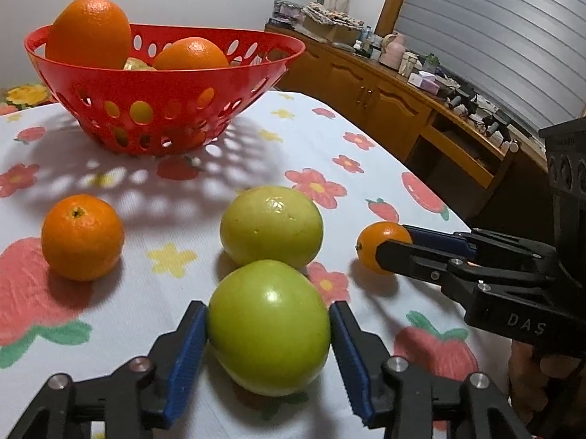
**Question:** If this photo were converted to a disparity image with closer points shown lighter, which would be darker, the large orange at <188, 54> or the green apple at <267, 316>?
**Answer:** the large orange

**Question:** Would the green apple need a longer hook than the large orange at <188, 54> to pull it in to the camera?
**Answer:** no

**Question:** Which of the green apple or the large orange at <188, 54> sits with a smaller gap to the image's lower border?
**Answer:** the green apple

